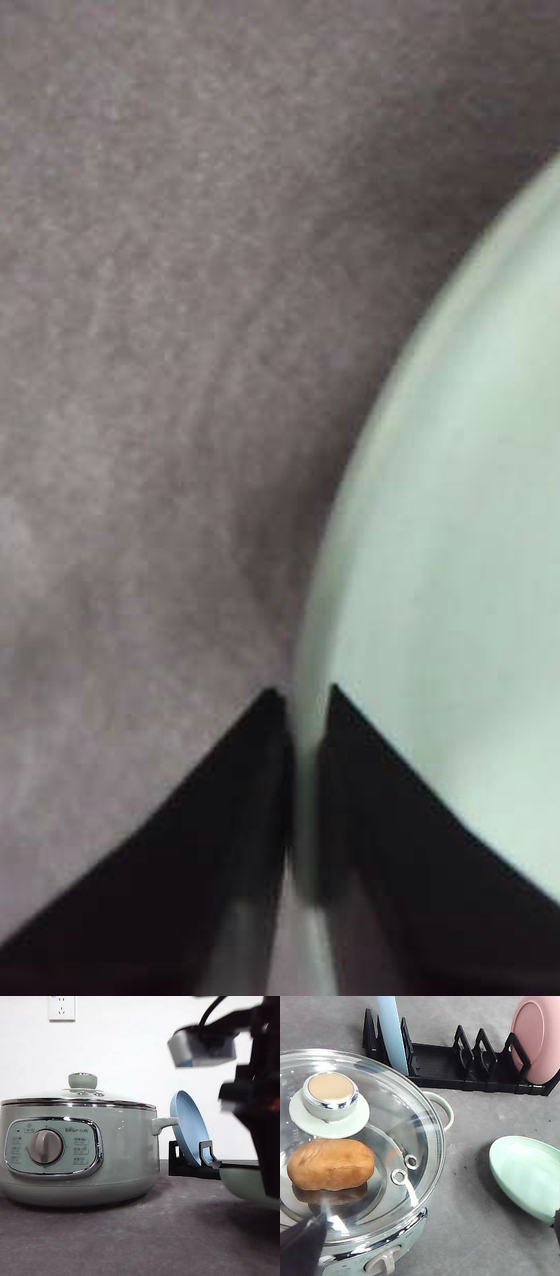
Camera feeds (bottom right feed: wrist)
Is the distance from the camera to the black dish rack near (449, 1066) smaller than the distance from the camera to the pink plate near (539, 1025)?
no

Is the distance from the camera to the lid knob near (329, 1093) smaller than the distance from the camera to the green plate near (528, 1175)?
yes

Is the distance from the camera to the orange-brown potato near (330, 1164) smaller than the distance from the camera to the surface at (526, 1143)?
yes

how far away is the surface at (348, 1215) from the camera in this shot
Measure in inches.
15.2 inches

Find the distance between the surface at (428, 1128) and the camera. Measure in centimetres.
37.5 centimetres

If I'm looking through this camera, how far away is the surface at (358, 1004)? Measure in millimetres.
747 millimetres

